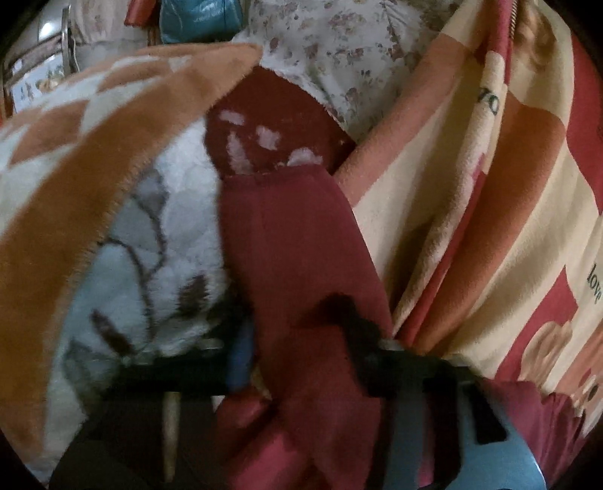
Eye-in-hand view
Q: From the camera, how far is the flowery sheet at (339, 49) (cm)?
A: Depth: 20.7 cm.
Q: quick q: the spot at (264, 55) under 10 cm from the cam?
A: nope
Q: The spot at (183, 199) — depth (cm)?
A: Depth: 10.4 cm.
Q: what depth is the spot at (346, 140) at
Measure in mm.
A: Around 179 mm.
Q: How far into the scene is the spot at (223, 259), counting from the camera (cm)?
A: Roughly 11.2 cm.
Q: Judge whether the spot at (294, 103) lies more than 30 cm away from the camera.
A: nope
